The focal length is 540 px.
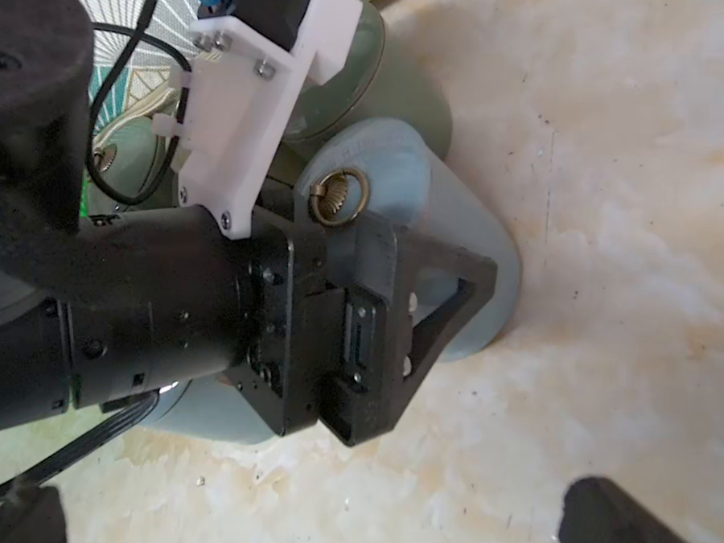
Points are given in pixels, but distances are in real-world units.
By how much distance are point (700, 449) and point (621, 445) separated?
0.025m

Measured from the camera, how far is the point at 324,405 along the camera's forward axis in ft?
0.590

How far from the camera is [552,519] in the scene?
0.774 feet

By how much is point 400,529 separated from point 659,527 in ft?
0.650

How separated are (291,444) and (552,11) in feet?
0.898

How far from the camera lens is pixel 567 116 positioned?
286mm

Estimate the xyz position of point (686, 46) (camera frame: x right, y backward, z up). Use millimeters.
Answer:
(151, -265, 100)

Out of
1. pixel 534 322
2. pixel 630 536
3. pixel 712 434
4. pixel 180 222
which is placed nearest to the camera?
pixel 630 536

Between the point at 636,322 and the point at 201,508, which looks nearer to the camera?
the point at 636,322

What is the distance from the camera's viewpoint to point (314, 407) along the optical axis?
0.177 m

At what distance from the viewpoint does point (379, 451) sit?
28.4 centimetres

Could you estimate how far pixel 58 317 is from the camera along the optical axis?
13.7 cm

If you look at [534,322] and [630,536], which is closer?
[630,536]

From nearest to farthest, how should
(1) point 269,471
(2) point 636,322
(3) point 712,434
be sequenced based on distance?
(3) point 712,434 < (2) point 636,322 < (1) point 269,471

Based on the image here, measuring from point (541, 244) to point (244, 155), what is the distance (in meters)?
0.162

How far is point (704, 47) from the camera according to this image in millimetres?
261

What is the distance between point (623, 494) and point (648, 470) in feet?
0.498

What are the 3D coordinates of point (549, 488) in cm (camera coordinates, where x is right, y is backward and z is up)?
(7.4, -24.0, -8.1)

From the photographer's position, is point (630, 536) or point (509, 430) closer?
point (630, 536)

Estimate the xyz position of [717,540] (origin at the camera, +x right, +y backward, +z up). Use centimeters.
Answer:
(11.9, -20.8, -8.4)

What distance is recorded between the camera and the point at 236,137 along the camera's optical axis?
0.172 metres

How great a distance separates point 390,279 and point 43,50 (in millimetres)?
108

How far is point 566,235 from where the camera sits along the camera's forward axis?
0.878 ft
